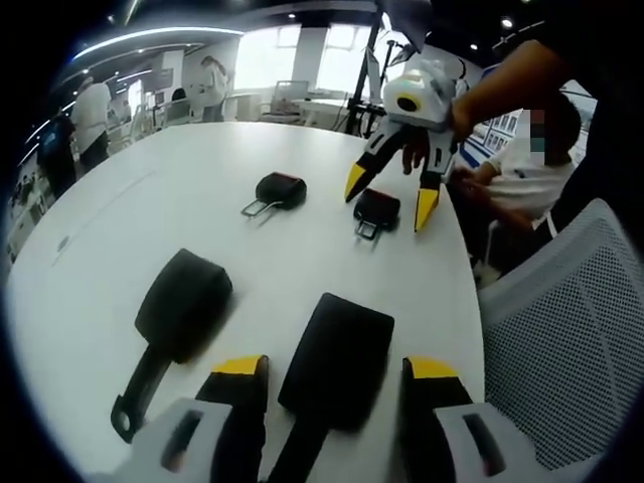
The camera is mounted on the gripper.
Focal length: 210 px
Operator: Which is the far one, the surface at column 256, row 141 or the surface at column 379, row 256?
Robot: the surface at column 256, row 141
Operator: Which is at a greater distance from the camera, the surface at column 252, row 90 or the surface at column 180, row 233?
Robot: the surface at column 252, row 90
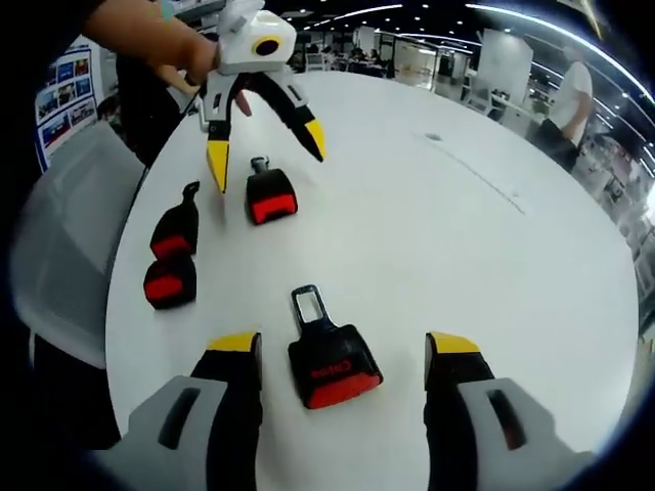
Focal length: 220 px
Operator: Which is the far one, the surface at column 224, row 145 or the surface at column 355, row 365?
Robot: the surface at column 224, row 145
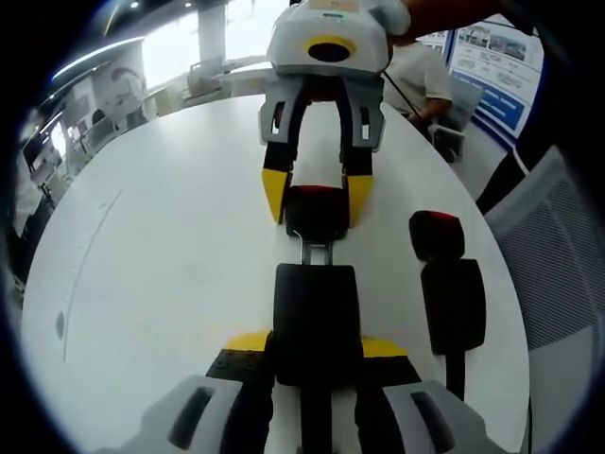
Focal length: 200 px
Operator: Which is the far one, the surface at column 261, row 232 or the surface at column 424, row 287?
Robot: the surface at column 261, row 232
